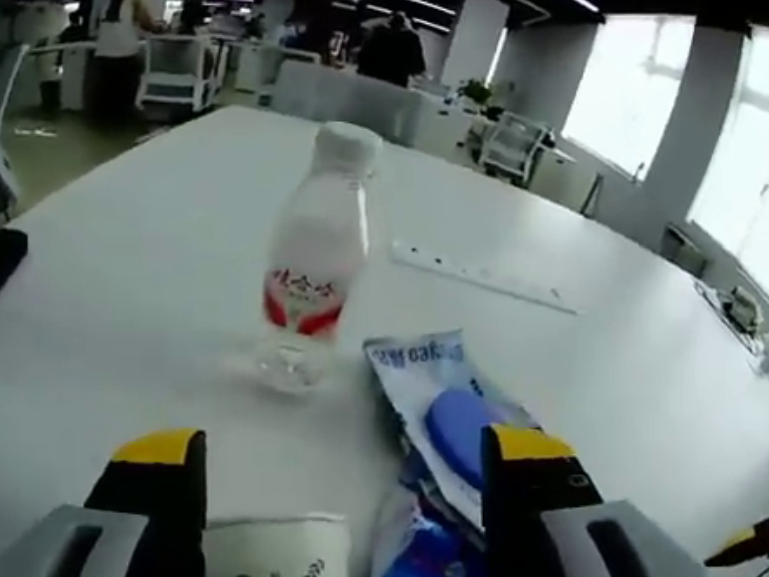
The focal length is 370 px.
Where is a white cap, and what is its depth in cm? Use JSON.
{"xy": [346, 148], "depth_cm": 16.1}
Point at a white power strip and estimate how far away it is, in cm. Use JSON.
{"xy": [405, 252], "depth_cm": 45.5}
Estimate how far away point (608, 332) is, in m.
0.431
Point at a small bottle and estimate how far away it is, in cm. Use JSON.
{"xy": [320, 244], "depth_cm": 18.0}
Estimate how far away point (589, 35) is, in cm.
319.9
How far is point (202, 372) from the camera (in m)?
0.239
